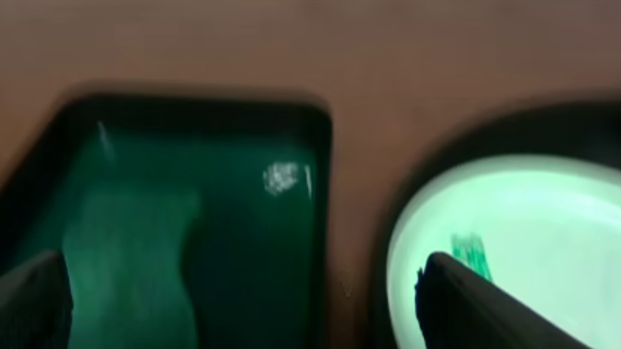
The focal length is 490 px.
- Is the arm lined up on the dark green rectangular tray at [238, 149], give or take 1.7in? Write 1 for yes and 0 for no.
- 0
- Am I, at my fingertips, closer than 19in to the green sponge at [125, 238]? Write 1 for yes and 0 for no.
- 1
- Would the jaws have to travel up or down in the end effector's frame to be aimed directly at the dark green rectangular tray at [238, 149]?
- Down.
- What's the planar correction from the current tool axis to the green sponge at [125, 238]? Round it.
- Left: 7cm and down: 12cm.
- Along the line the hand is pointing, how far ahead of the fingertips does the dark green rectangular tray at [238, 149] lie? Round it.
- Roughly 22cm.
